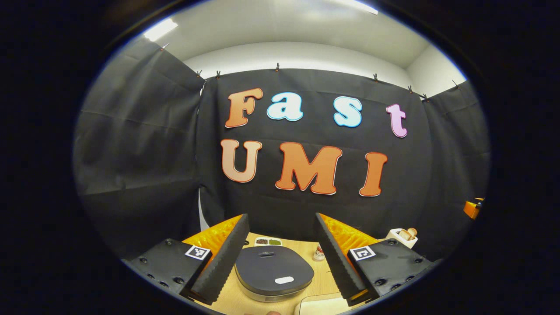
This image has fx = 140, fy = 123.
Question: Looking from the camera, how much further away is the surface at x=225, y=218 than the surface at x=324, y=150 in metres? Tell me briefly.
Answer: About 0.244 meters further away.

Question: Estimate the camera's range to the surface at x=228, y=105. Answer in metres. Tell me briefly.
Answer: About 0.929 meters.

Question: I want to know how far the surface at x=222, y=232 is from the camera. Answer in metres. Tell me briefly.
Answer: Estimated at 0.095 meters.

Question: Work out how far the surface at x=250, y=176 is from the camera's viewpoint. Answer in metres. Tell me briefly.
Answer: Roughly 0.875 meters from the viewpoint.

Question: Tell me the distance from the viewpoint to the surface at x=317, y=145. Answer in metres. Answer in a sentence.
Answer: The depth is 0.787 meters.

